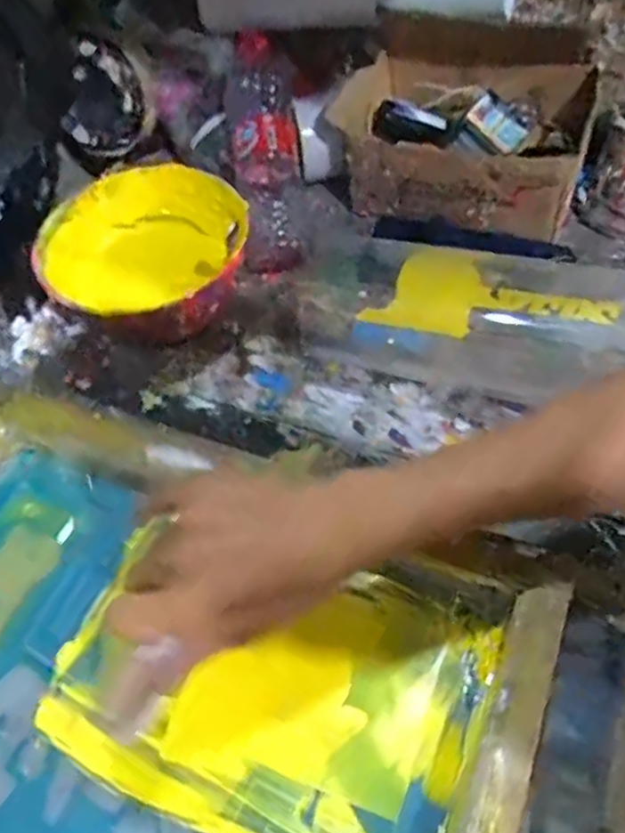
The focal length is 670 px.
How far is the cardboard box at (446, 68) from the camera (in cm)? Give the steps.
Endpoints: (327, 117), (593, 117)
Real size ≈ 25.2 cm
Size in pixels = 593 − 327 = 266 px
Depth = focal length × real size ÷ size in pixels = 670 × 25.2 ÷ 266 = 63.5 cm
